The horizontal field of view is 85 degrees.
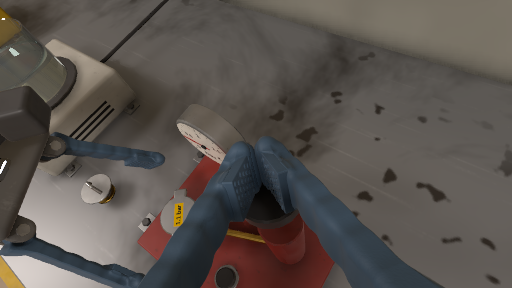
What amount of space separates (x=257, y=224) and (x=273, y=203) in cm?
1.7

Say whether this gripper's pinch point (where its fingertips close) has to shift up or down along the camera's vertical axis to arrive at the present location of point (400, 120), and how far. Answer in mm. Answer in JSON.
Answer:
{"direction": "up", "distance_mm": 50}

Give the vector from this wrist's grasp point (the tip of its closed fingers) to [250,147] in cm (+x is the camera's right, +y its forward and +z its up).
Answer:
(-0.4, -1.4, 0.8)

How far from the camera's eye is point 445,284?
0.346 meters

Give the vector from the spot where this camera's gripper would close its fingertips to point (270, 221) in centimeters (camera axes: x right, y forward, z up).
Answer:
(0.8, -0.9, -3.6)

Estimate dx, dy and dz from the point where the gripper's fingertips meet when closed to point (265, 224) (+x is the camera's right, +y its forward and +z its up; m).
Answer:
(0.005, -0.006, -0.039)

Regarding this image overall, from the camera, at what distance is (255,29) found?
0.640 metres

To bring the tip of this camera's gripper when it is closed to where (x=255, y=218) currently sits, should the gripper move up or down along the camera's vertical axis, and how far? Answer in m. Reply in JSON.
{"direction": "down", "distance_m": 0.035}

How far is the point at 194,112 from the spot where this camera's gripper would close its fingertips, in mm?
125

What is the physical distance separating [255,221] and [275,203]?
0.054 ft

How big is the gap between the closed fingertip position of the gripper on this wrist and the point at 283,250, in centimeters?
13.4

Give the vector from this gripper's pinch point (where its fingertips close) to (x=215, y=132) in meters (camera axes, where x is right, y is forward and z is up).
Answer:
(-0.040, 0.091, 0.021)

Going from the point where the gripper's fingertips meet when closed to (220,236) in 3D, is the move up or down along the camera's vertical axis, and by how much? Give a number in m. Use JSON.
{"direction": "down", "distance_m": 0.032}

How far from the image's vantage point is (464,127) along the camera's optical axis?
0.442 m

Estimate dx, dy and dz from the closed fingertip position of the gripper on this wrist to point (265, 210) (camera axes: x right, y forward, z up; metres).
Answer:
(0.005, -0.005, -0.031)

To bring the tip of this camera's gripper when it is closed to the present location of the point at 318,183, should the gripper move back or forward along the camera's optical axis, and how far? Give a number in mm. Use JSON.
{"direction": "back", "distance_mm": 55}

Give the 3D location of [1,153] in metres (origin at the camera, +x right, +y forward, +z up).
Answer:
(-0.195, 0.213, -0.007)

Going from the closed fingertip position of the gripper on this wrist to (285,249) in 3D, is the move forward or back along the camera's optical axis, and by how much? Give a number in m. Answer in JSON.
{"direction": "forward", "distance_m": 0.090}

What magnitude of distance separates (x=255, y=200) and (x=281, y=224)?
2.2 cm

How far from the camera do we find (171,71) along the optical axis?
61.8 centimetres
